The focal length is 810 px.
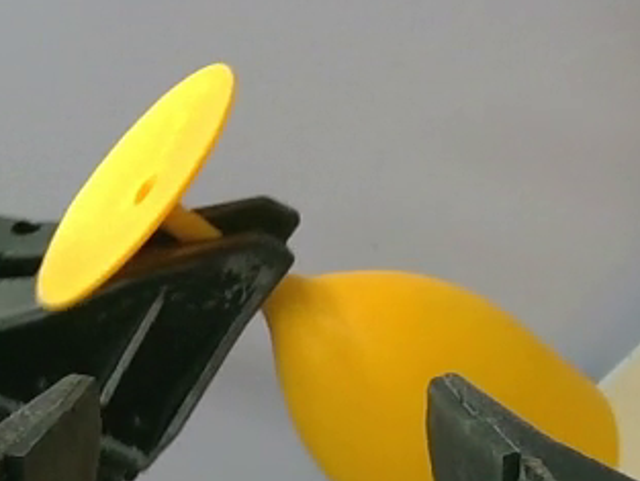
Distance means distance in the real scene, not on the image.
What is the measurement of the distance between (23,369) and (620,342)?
2.072ft

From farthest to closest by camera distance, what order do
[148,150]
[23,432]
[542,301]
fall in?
[542,301] > [148,150] > [23,432]

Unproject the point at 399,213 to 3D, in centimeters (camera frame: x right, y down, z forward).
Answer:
(6.3, -2.0, 65.6)

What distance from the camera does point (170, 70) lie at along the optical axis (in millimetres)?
581

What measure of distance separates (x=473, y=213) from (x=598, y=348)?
18.8cm

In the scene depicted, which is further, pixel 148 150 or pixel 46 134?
pixel 46 134

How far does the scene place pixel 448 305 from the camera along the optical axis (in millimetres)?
242

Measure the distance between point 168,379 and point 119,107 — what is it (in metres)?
0.398

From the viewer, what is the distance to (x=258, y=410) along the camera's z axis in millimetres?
717

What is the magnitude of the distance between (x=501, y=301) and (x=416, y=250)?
9.5 centimetres

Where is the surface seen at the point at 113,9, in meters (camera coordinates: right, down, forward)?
(-0.143, -0.158, 0.557)

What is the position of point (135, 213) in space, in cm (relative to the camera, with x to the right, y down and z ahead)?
(-4.5, -0.6, 19.6)

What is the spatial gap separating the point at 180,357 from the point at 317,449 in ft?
0.170

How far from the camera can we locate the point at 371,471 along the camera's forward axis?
0.235m

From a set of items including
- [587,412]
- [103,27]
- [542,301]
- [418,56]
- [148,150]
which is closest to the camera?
[148,150]

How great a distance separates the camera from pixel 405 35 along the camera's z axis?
596mm

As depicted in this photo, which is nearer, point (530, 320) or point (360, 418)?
point (360, 418)

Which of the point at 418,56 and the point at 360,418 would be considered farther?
the point at 418,56

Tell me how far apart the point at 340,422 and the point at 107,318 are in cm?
7.3

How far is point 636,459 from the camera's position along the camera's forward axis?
627mm

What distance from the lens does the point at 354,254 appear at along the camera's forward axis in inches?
26.23

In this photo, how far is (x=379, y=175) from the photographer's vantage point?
64.0 cm

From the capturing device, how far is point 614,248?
697mm
